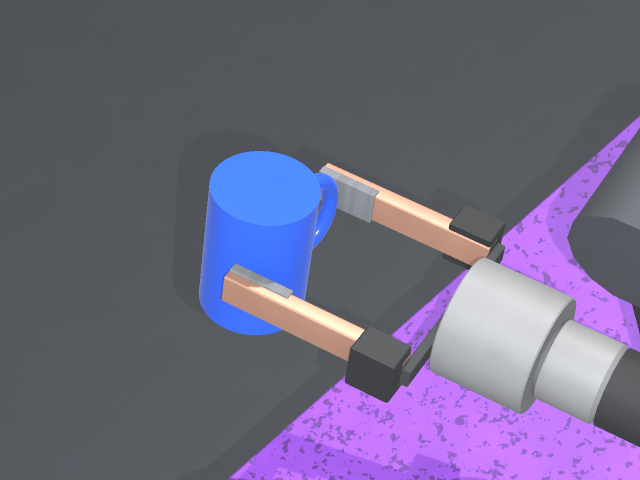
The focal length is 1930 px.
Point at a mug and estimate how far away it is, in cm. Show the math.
Position in the image: (262, 229)
Edges: (206, 224), (310, 261)
Size in pixels = sqrt((310 - 206)^2 + (261 - 224)^2) = 110 px
Physical size ≈ 6.7 cm
Depth = focal length * physical size / size in pixels = 1930 * 6.7 / 110 = 117.6 cm
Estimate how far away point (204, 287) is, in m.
1.164
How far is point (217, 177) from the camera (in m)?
1.128
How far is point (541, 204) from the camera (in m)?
1.369
